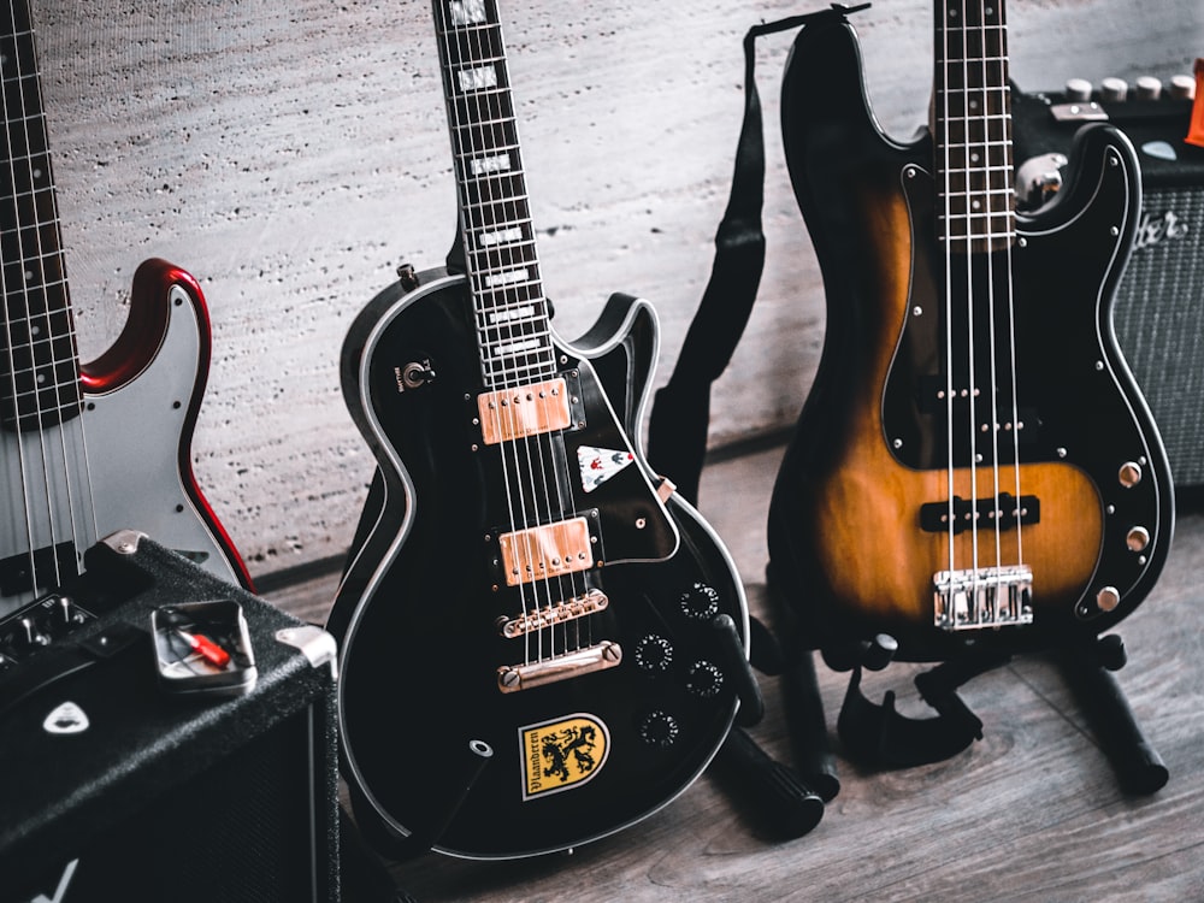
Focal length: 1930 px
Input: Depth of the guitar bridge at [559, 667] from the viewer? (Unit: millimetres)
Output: 1435mm
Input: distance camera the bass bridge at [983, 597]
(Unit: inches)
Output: 60.4in
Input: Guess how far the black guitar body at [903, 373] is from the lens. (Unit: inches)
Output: 58.7in
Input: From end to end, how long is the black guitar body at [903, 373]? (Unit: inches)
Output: 19.7in
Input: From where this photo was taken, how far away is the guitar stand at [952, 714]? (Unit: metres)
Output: 1.580m
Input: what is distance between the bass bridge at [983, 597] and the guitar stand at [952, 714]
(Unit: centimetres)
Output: 11.1cm
